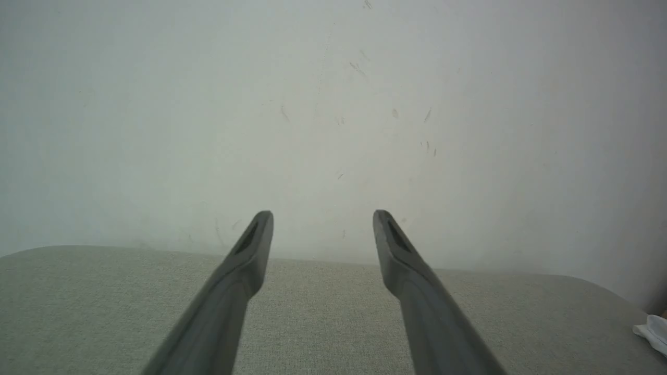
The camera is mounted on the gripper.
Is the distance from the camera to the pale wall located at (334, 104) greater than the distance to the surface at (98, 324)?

yep

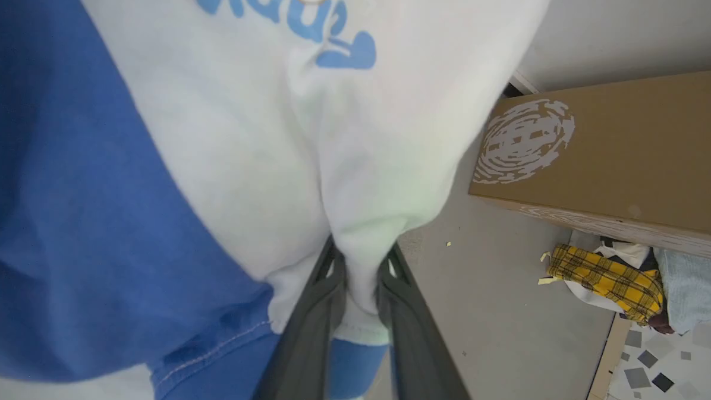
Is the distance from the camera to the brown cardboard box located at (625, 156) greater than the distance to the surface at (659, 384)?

nope

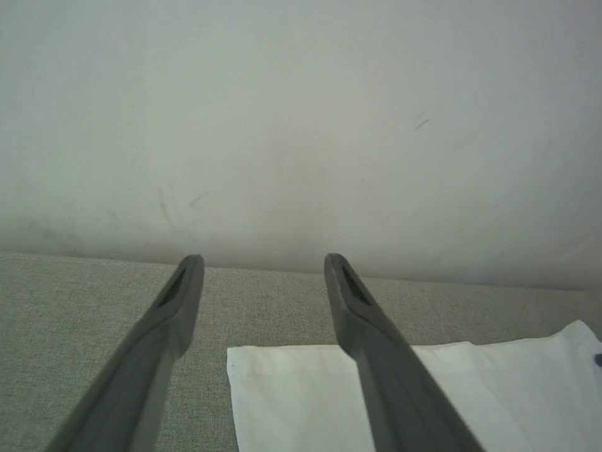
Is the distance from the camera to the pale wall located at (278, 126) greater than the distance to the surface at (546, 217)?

nope

